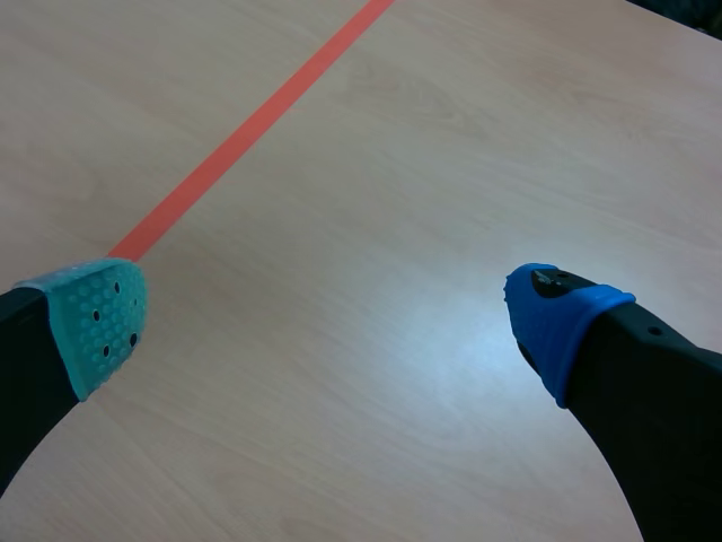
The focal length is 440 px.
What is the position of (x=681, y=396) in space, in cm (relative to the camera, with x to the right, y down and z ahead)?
(4.7, 1.9, 6.5)

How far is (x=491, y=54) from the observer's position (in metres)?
0.44

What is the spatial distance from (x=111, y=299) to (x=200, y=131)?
11.46 inches

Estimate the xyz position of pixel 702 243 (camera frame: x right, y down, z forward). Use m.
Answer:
(0.285, -0.022, 0.371)

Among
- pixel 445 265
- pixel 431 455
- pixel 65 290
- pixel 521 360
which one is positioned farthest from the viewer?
pixel 445 265

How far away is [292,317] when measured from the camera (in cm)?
29.8

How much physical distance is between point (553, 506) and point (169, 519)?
226mm

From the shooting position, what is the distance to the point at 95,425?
0.26 metres

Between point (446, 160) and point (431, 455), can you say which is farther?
point (446, 160)

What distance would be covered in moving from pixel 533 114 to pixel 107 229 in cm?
37.2

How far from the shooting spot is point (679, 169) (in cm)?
40.4

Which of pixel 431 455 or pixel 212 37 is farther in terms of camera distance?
pixel 212 37

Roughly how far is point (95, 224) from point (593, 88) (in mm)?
463

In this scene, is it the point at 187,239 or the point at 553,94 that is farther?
the point at 553,94

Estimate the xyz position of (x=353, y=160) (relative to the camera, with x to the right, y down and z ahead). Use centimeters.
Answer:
(-1.2, -8.8, 36.1)

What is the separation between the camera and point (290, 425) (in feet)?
0.89

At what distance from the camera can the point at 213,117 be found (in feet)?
1.19

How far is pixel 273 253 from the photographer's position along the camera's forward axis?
316 millimetres

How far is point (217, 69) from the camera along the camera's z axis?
1.264 feet

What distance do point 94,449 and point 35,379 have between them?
207 millimetres

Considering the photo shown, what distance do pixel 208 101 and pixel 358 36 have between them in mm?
161

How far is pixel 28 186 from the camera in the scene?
12.41 inches

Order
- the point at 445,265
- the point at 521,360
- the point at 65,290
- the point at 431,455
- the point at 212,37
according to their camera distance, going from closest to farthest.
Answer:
1. the point at 65,290
2. the point at 431,455
3. the point at 521,360
4. the point at 445,265
5. the point at 212,37
